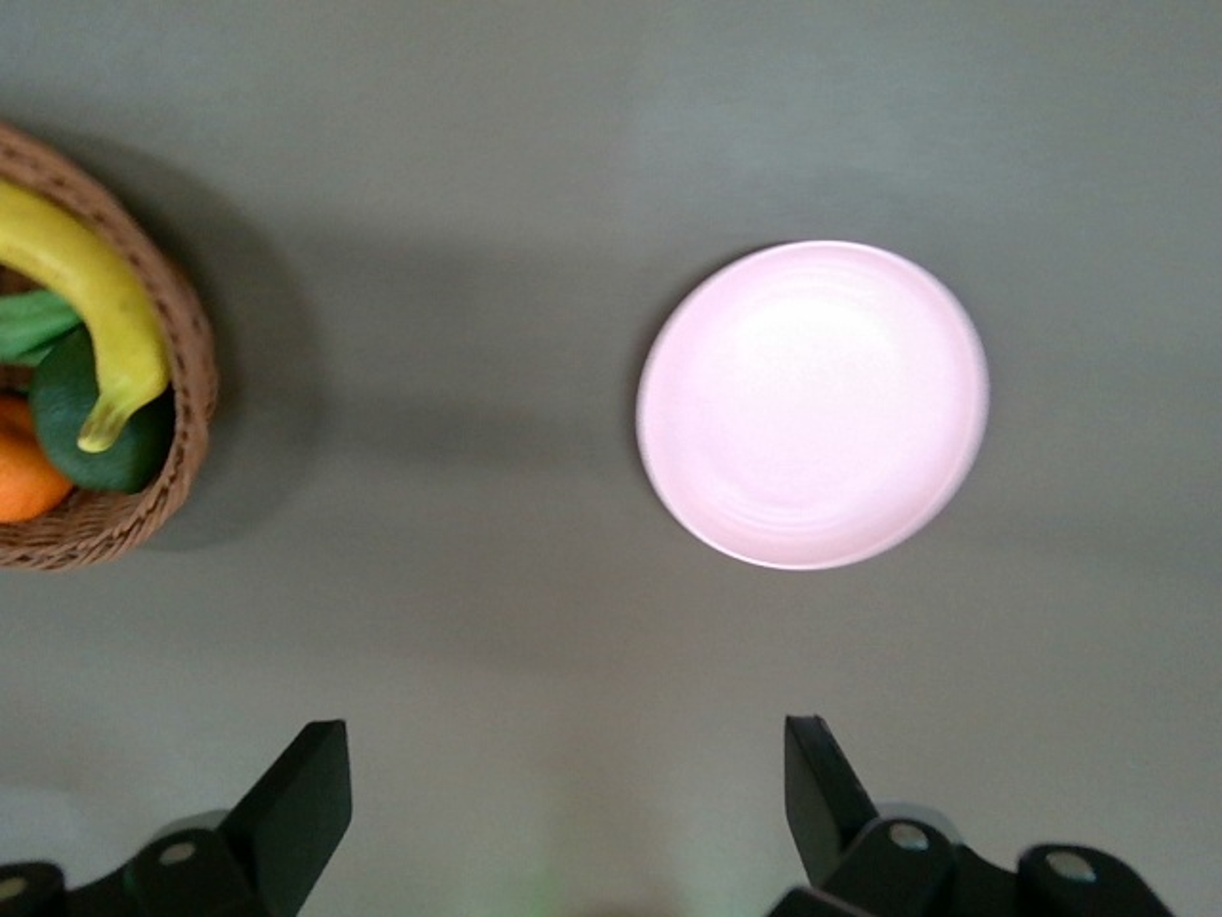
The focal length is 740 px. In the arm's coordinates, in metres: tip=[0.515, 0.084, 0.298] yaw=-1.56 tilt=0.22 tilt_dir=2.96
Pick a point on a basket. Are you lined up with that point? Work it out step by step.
Basket: at (96, 526)
Where the gripper would land: (612, 397)
Gap right in the image ≈ -0.300 m
Gap up in the image ≈ -0.061 m
Image right, in the arm's axes = (cos(yaw), sin(yaw)) = (cos(-1.56), sin(-1.56)) = (0.011, -1.000)
Image up, in the arm's axes = (-sin(yaw), cos(yaw)) = (1.000, 0.011)
Move = gap right × image right + gap up × image up = -0.300 × (0.011, -1.000) + (-0.061) × (1.000, 0.011) = (-0.064, 0.299) m
Goal = tip + move = (0.515, 0.084) + (-0.064, 0.299) = (0.451, 0.383) m
Distance to move = √((-0.064)² + 0.299²) = 0.306 m
Lined up (within 0.02 m)? 0.306 ≥ 0.02, so no
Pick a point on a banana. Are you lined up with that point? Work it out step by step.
Banana: at (48, 247)
Where the gripper would land: (612, 397)
Gap right in the image ≈ -0.280 m
Gap up in the image ≈ 0.096 m
Image right, in the arm's axes = (cos(yaw), sin(yaw)) = (cos(-1.56), sin(-1.56)) = (0.011, -1.000)
Image up, in the arm's axes = (-sin(yaw), cos(yaw)) = (1.000, 0.011)
Move = gap right × image right + gap up × image up = -0.280 × (0.011, -1.000) + 0.096 × (1.000, 0.011) = (0.093, 0.281) m
Goal = tip + move = (0.515, 0.084) + (0.093, 0.281) = (0.608, 0.365) m
Distance to move = √(0.093² + 0.281²) = 0.296 m
Lined up (within 0.02 m)? 0.296 ≥ 0.02, so no
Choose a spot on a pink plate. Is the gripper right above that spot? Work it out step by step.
Pink plate: at (812, 405)
Where the gripper would land: (612, 397)
Gap right in the image ≈ 0.121 m
Gap up in the image ≈ -0.005 m
Image right, in the arm's axes = (cos(yaw), sin(yaw)) = (cos(-1.56), sin(-1.56)) = (0.011, -1.000)
Image up, in the arm's axes = (-sin(yaw), cos(yaw)) = (1.000, 0.011)
Move = gap right × image right + gap up × image up = 0.121 × (0.011, -1.000) + (-0.005) × (1.000, 0.011) = (-0.004, -0.121) m
Goal = tip + move = (0.515, 0.084) + (-0.004, -0.121) = (0.511, -0.037) m
Distance to move = √((-0.004)² + (-0.121)²) = 0.121 m
Lined up (within 0.02 m)? 0.121 ≥ 0.02, so no
